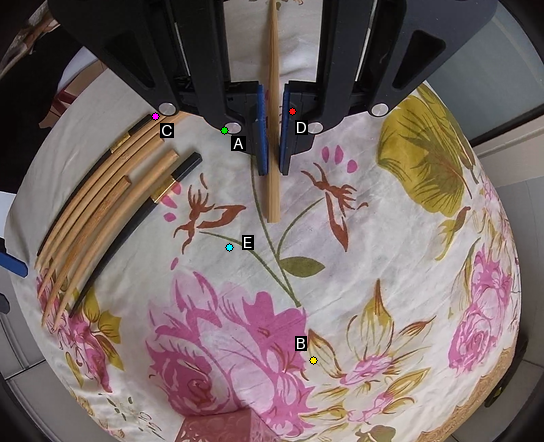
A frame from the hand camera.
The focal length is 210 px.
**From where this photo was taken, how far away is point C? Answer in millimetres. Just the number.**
122

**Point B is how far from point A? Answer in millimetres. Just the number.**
148

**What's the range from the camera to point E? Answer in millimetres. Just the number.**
121

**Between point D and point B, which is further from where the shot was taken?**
point B

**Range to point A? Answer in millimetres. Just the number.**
80

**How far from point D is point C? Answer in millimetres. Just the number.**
109

